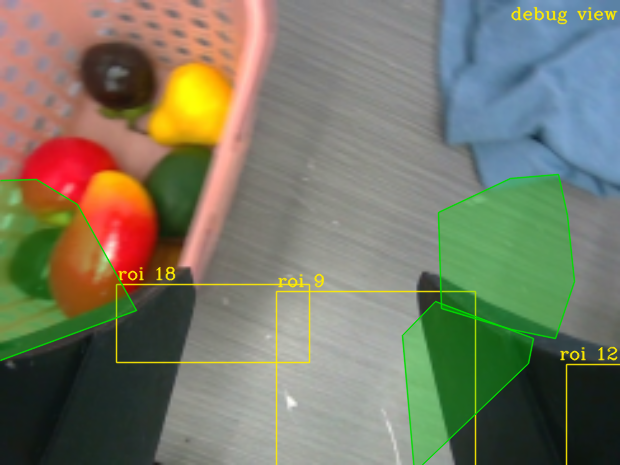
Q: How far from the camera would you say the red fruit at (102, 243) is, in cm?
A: roughly 27.1 centimeters
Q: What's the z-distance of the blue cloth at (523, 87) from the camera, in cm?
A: roughly 37.8 centimeters
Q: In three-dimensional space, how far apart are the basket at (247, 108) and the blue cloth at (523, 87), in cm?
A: roughly 29.9 centimeters
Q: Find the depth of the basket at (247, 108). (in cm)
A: roughly 23.5 centimeters
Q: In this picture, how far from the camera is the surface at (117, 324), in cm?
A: roughly 9.0 centimeters
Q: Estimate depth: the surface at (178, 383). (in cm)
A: roughly 37.3 centimeters
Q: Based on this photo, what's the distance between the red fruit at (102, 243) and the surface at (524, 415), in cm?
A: roughly 27.6 centimeters
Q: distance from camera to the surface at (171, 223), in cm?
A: roughly 32.1 centimeters
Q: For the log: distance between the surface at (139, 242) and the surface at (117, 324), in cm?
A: roughly 21.2 centimeters
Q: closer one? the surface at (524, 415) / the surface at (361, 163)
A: the surface at (524, 415)
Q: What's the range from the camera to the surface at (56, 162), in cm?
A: roughly 30.0 centimeters
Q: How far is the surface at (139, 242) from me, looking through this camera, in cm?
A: roughly 28.4 centimeters
